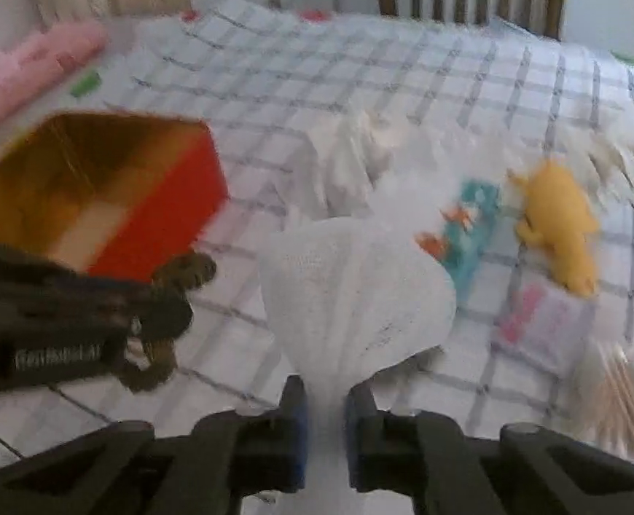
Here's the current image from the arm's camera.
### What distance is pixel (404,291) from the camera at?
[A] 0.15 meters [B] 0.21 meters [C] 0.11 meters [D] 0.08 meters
A

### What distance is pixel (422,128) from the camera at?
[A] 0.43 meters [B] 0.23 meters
A

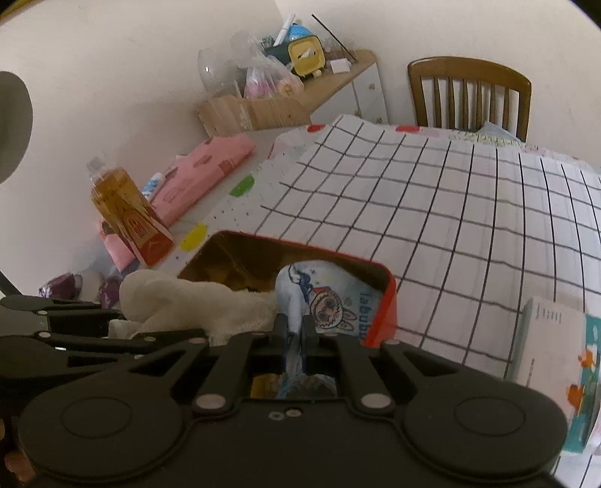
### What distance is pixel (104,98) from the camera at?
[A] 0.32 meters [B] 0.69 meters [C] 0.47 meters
C

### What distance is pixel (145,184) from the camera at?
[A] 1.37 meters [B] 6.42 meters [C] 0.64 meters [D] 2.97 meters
C

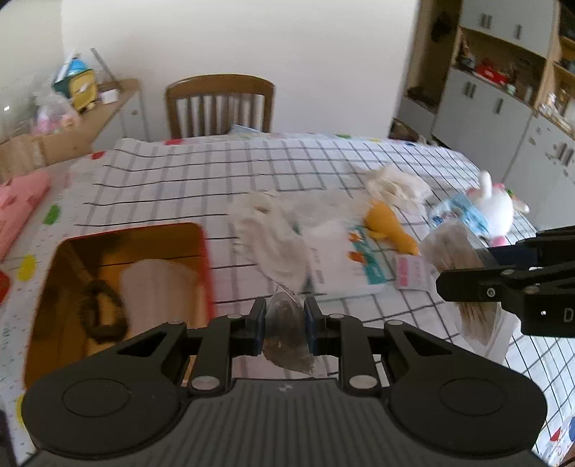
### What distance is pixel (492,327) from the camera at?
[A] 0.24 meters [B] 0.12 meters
B

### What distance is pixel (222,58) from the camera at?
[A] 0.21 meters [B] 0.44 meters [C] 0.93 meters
C

